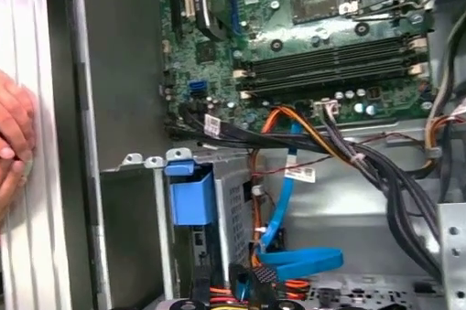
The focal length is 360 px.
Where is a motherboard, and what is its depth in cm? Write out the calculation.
Location: (302, 15)
Endpoints: (162, 25), (431, 19)
Span in the image = √((431 - 162)² + (25 - 19)²) = 269 px
Real span ≈ 25.3 cm
Distance = focal length · real span / span in the image = 360 · 25.3 / 269 = 33.9 cm
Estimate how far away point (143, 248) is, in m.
0.32
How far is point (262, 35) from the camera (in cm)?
35.2
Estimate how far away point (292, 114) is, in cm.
30.0
